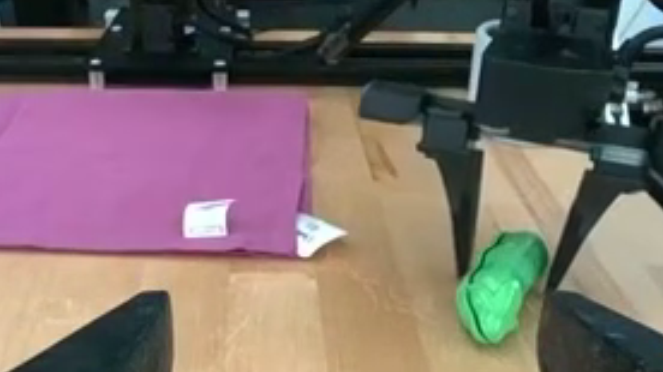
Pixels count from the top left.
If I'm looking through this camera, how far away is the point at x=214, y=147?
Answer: 22.0in.
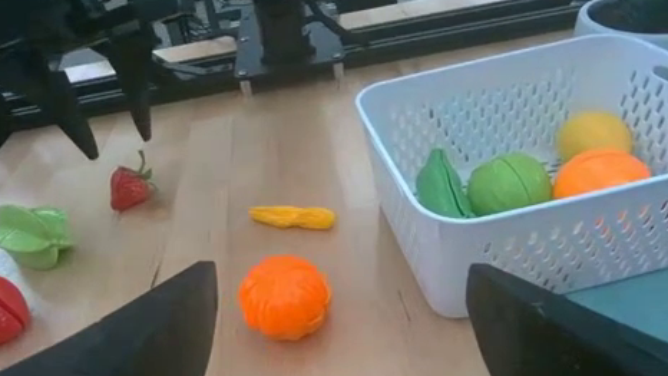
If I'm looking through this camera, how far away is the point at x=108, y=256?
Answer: 13.7in.
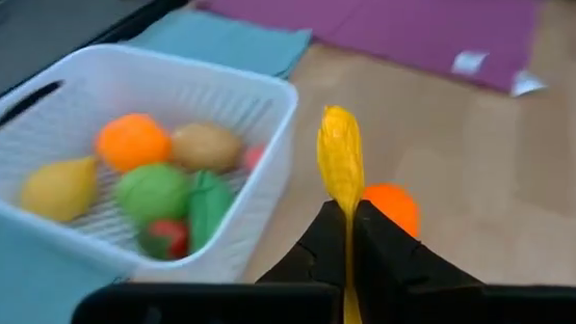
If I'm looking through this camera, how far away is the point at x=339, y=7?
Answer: 19.2in.
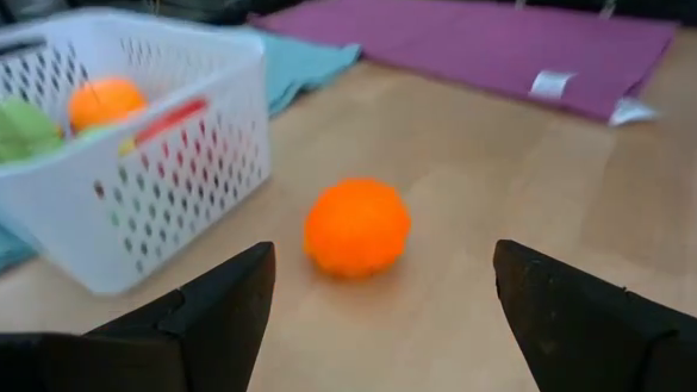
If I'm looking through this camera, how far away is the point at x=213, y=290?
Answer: 3.3in.
